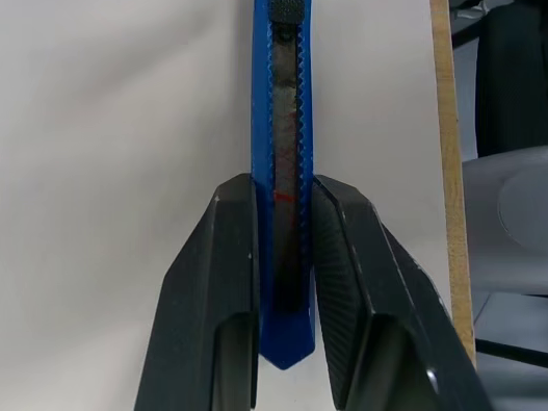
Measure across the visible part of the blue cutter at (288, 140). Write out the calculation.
Real size ≈ 1.5 cm
Endpoints: (250, 140), (312, 140)
Size in the image = 312 - 250 = 62 px
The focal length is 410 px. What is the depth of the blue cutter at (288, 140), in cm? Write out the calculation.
Depth = focal length * real size / size in the image = 410 * 1.5 / 62 = 9.9 cm
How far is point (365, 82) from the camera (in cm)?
12.0
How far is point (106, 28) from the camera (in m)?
0.12
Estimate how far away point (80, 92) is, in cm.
11.5
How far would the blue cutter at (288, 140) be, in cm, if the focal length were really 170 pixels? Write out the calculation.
Depth = focal length * real size / size in the image = 170 * 1.5 / 62 = 4.1 cm
